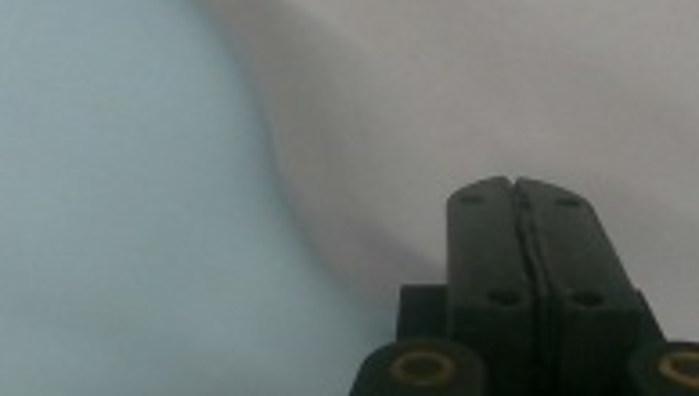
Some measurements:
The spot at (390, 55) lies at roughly 134mm from the camera.
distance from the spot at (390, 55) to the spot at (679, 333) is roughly 68mm
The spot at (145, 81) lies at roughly 84mm from the camera.
